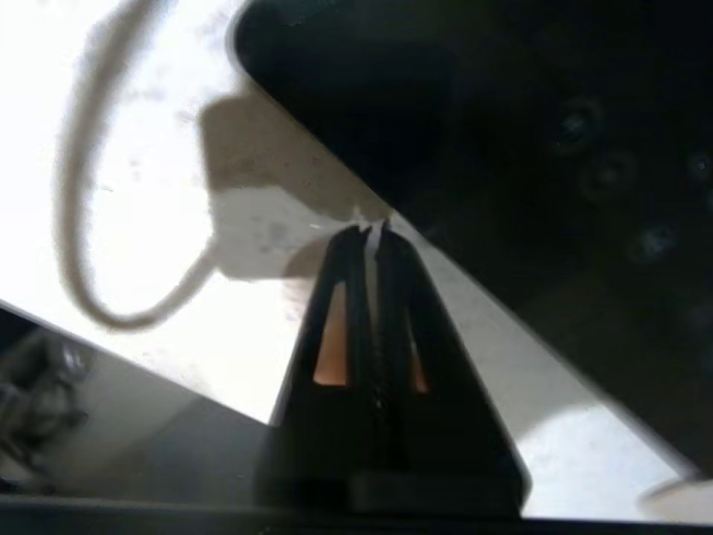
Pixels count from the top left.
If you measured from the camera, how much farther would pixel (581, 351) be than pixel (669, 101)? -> by 60 mm
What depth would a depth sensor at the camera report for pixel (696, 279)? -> Roughly 154 mm from the viewpoint.
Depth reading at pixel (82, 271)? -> Around 130 mm.
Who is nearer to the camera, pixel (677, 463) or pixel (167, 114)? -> The nearer one is pixel (167, 114).
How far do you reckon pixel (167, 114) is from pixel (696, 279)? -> My estimate is 159 mm.
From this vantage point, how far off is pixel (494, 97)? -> 106 mm, roughly.
